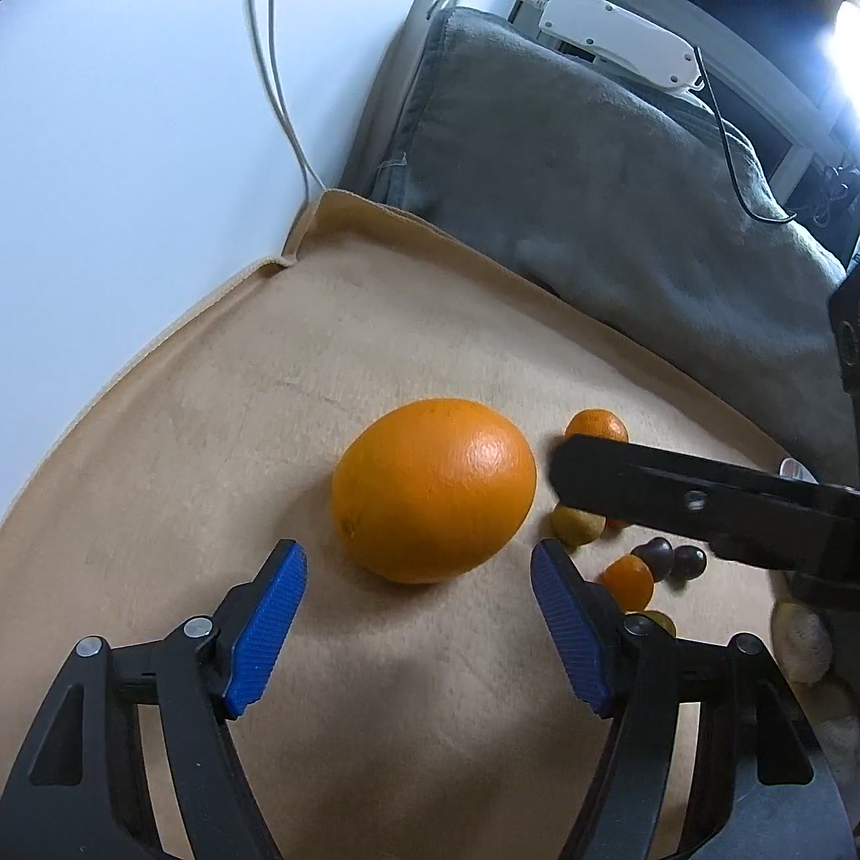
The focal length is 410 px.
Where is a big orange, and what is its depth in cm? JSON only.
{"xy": [432, 490], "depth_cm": 11.7}
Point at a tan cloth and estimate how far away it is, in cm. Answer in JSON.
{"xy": [178, 464], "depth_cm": 14.3}
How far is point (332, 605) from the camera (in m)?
0.134
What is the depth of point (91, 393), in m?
0.127
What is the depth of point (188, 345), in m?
0.175
